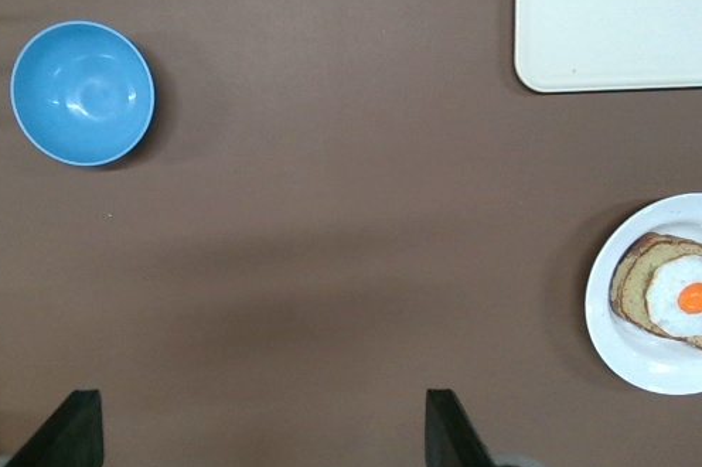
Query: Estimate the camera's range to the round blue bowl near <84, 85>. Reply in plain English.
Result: It's roughly 55.1 centimeters from the lens.
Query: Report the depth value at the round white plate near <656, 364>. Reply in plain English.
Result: The depth is 59.4 centimeters.
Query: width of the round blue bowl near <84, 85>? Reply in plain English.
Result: Roughly 13.0 centimeters.
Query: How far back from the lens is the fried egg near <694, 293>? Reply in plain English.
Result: Roughly 55.2 centimeters from the viewpoint.
